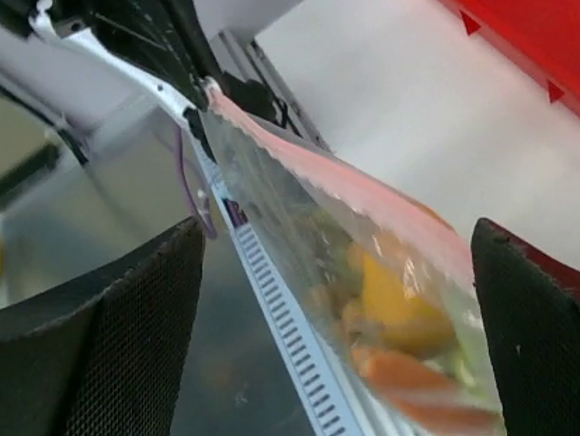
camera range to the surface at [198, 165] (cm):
76
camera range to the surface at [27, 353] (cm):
7
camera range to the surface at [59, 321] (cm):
8
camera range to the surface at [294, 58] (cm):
77
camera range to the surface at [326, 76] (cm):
72
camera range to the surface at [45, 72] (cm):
76
